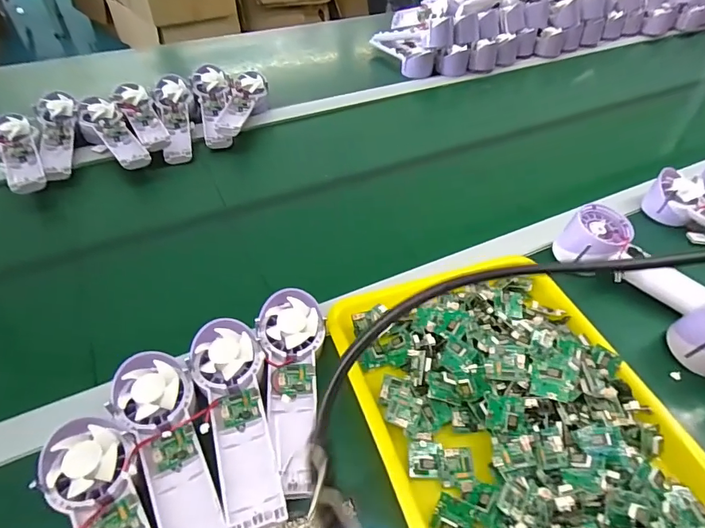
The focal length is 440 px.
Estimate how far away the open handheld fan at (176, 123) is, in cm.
72.3
